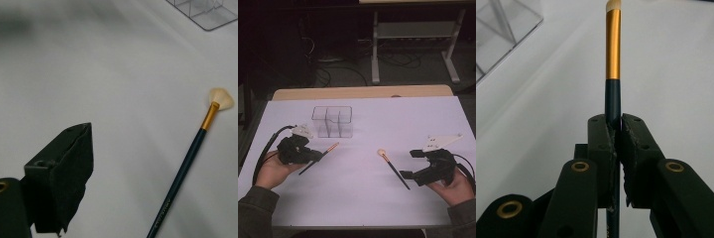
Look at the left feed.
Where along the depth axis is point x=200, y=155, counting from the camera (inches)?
Depth: 7.2 in.
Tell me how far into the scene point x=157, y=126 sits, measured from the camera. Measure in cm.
Roughly 21.2 cm.
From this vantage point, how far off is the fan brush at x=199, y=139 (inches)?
I'd say 7.3 in.
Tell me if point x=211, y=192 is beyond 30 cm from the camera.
No
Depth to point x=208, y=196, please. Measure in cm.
It's 16.3 cm away.
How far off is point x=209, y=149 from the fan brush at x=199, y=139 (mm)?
That's roughly 13 mm.
